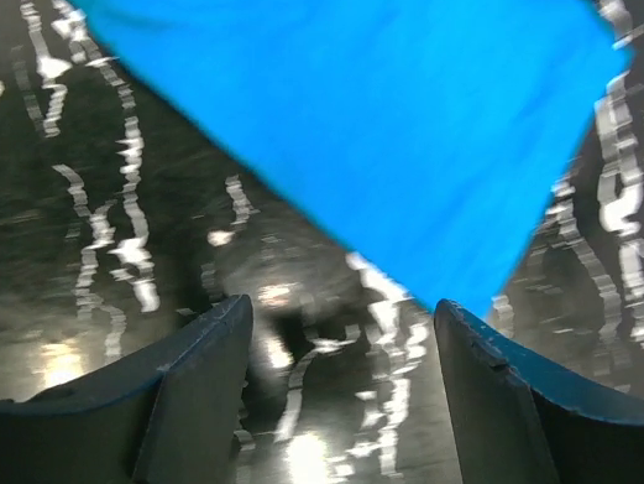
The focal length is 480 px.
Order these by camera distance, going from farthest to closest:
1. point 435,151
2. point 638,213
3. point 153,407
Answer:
point 638,213 → point 435,151 → point 153,407

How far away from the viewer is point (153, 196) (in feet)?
0.58

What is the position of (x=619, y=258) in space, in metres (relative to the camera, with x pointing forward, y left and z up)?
(0.223, -0.143, -0.008)

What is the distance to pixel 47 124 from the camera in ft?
0.56

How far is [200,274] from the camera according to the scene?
0.18 metres

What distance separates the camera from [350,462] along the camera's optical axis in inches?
7.22

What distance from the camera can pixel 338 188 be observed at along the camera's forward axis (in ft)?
0.63

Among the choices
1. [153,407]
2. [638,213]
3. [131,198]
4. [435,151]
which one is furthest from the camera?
[638,213]

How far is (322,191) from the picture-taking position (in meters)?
0.19

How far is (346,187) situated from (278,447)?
0.10 metres

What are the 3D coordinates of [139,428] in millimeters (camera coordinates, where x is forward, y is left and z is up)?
(74, 28, -28)

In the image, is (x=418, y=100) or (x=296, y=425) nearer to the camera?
(x=296, y=425)

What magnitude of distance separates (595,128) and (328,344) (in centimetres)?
16.6

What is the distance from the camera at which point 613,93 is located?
232mm

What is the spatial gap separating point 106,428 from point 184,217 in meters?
0.12

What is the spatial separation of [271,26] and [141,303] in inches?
4.61

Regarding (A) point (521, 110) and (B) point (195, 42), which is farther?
(A) point (521, 110)

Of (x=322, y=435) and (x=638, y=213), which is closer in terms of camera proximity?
(x=322, y=435)

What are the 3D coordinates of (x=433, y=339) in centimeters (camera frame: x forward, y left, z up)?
(19.6, -4.6, -4.0)

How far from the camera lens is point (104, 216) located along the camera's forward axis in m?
0.17

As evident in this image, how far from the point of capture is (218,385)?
0.12 meters

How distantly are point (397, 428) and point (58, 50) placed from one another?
18.8 centimetres

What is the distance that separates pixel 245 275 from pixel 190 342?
7.8 centimetres
